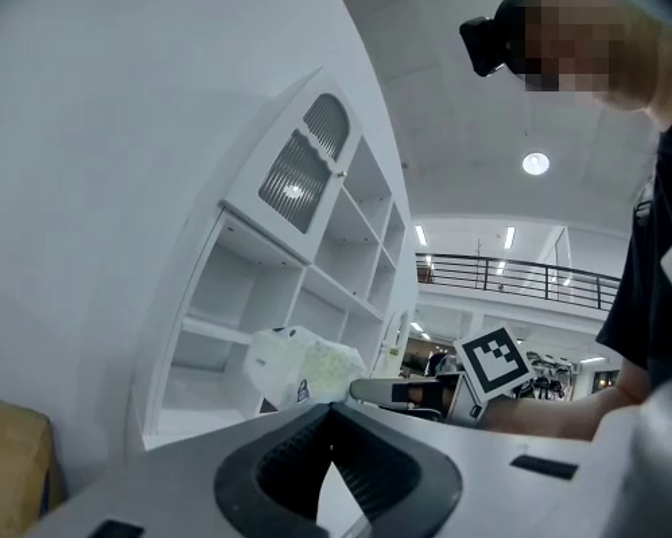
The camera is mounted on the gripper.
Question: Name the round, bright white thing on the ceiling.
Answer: a ceiling light

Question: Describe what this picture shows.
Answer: A wide-angle view past a black gripper shows a white shelving unit against a wall, a pale plastic package, and a person at the right using a device with a black-and-white square marker, with a railed balcony in the background.

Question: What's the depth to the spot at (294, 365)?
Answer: 0.18m or so.

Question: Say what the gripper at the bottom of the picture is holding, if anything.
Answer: nothing clearly visible

